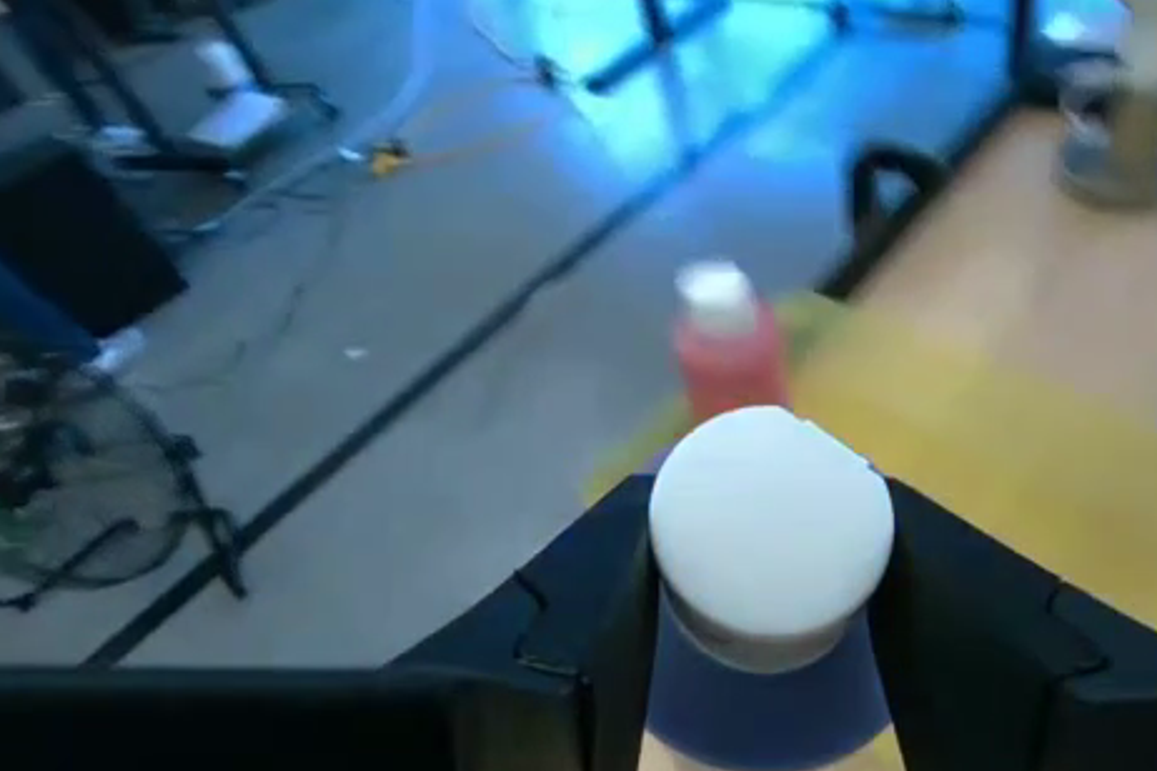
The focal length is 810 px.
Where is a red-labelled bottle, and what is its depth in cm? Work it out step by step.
Pixel: (727, 334)
Edge pixels: (677, 348), (778, 326)
Size in pixels = sqrt((778 - 677)^2 + (348 - 326)^2) = 103 px
Actual size: about 4.6 cm
Depth = focal length * actual size / size in pixels = 810 * 4.6 / 103 = 36.2 cm
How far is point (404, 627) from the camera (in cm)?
145.3
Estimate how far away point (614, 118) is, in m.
2.675
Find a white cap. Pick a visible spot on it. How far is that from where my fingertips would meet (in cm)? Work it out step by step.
Where the fingertips would meet: pixel (756, 512), depth: about 11.0 cm
White cap: pixel (770, 501), depth: about 8.9 cm
Forward = object depth - fingertip depth = 8.9 - 11.0 = -2.1 cm
Right of the fingertips: about 0.0 cm
Down from the fingertips: about -0.5 cm
Straight-line distance = sqrt(forward^2 + right^2 + down^2) = sqrt((-2.1)^2 + 0.0^2 + (-0.5)^2) = 2.2 cm
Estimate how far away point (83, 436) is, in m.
1.480
